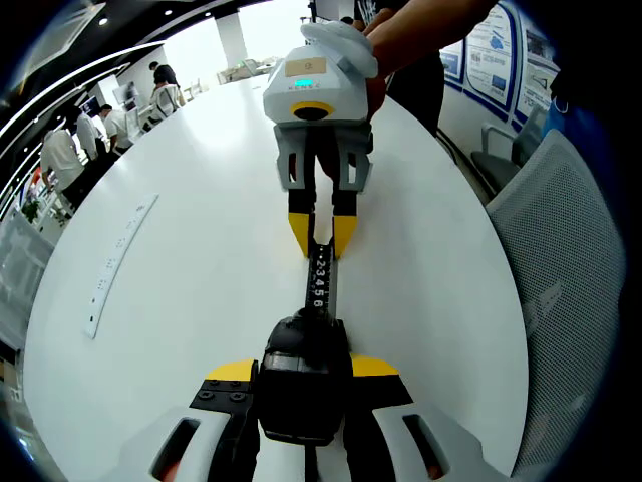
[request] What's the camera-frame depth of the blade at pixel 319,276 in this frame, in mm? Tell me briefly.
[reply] Approximately 197 mm.
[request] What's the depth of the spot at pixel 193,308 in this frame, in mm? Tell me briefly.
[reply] Approximately 199 mm.
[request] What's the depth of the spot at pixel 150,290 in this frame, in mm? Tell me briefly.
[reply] Approximately 215 mm.
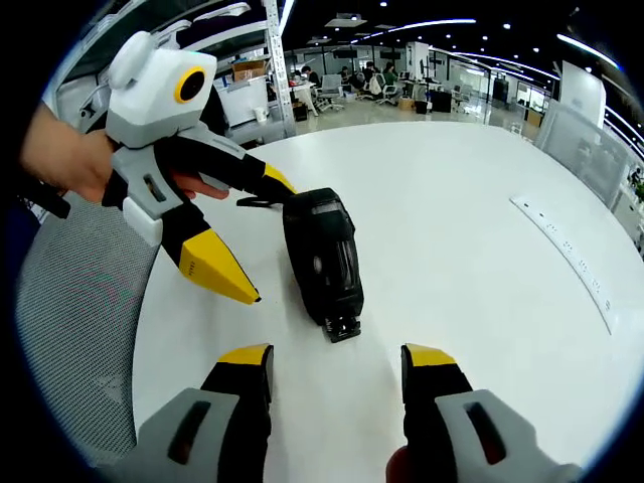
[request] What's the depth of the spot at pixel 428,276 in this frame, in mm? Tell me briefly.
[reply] Approximately 185 mm.
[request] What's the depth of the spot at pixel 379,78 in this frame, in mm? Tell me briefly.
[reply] Approximately 4000 mm.
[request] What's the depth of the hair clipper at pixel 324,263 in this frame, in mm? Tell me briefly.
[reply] Approximately 133 mm.
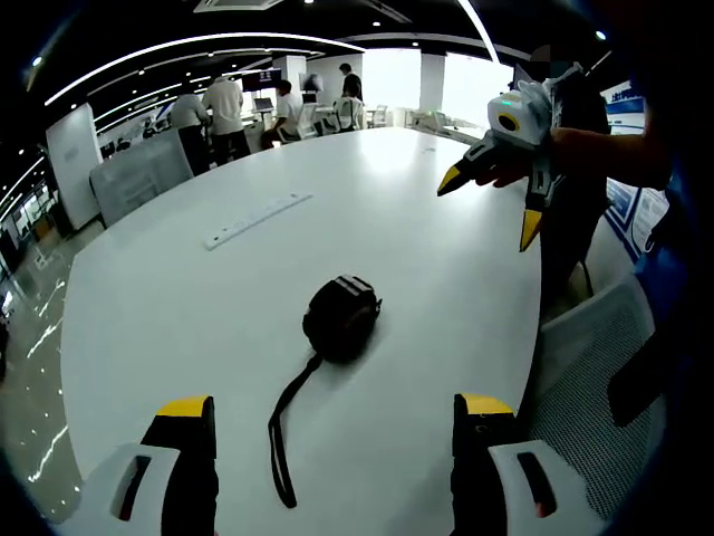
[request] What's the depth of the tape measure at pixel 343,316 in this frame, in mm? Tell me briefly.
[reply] Approximately 229 mm.
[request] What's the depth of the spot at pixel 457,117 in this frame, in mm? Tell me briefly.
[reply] Approximately 3780 mm.
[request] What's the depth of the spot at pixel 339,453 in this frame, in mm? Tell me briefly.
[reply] Approximately 191 mm.
